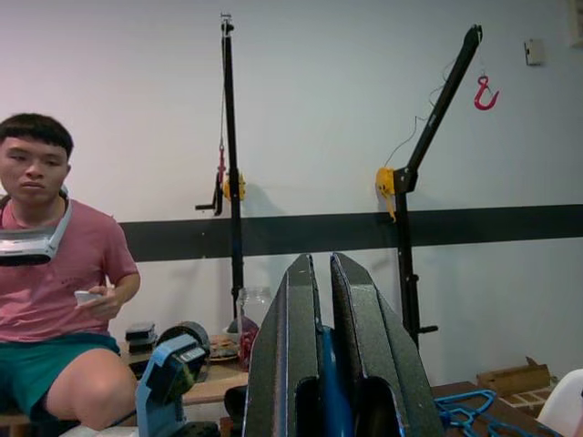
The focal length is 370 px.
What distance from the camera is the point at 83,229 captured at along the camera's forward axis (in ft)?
3.660

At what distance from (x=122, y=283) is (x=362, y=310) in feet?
4.188

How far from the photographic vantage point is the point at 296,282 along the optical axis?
90 millimetres

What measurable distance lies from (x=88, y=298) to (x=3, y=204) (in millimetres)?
408

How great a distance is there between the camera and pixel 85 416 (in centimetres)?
82.5

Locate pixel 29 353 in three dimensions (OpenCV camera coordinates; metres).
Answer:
(-0.721, 0.384, 1.005)

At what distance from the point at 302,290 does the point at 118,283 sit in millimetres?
1284

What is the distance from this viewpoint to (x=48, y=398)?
35.37 inches

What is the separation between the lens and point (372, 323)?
7.7cm

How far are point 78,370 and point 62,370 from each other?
8.7 centimetres

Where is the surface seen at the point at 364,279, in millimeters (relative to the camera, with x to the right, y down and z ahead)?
(18, 16, 92)

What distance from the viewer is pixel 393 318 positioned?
8.0 cm

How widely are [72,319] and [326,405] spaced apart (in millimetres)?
1260

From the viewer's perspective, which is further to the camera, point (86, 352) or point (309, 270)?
point (86, 352)

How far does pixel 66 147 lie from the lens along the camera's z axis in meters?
1.104

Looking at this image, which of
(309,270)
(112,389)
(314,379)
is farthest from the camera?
(112,389)

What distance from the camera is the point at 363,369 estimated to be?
2.68 inches

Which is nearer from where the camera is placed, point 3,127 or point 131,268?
point 3,127

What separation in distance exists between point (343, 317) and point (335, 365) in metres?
0.011

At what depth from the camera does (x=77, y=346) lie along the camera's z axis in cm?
103.8

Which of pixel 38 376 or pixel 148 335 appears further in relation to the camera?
pixel 148 335

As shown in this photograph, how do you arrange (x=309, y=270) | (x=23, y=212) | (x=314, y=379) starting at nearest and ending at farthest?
(x=314, y=379)
(x=309, y=270)
(x=23, y=212)

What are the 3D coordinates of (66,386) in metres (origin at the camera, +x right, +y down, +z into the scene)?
(-0.539, 0.413, 0.875)
